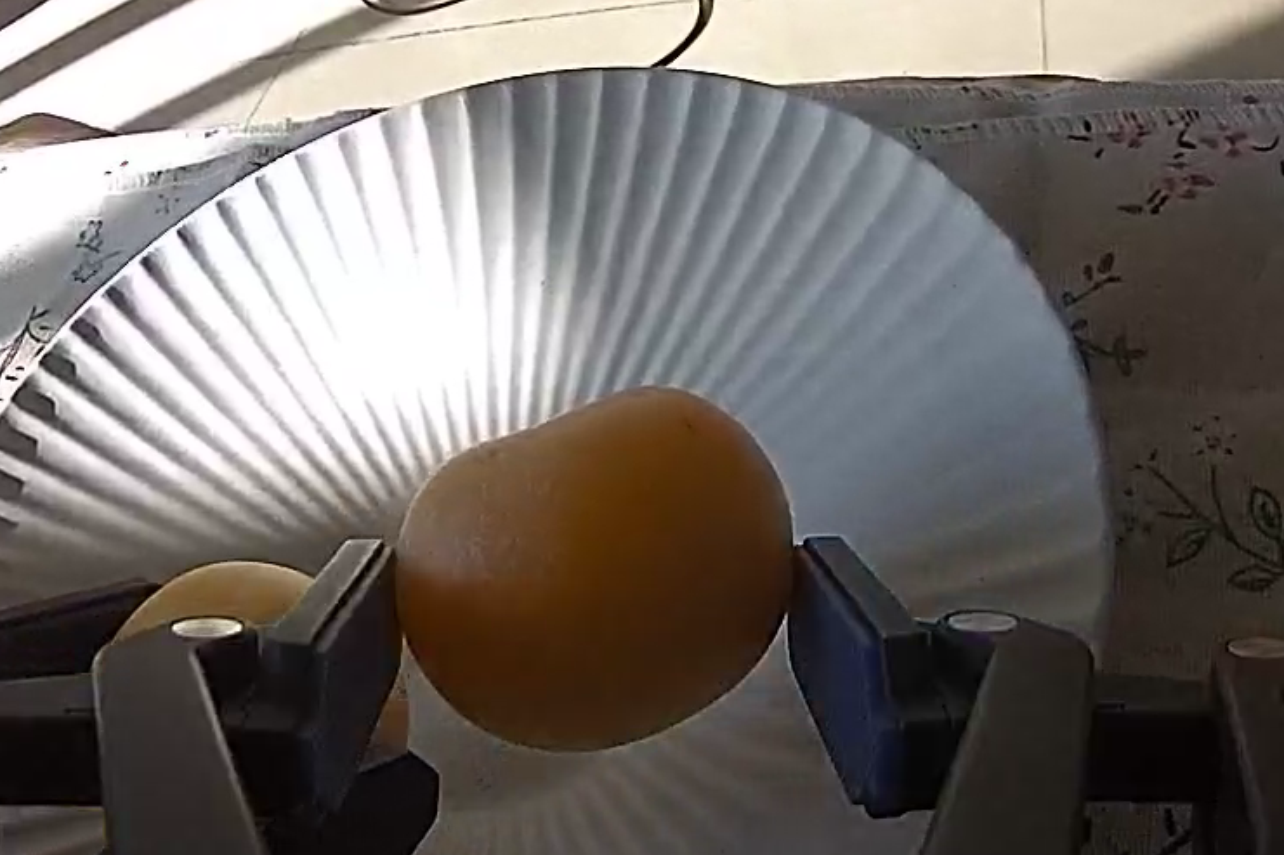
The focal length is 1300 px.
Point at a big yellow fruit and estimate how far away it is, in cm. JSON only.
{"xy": [597, 574], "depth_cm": 13.0}
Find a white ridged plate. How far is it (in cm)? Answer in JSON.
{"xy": [452, 269], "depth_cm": 25.3}
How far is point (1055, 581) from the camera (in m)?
0.155
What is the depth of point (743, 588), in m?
0.133
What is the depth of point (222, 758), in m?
0.079
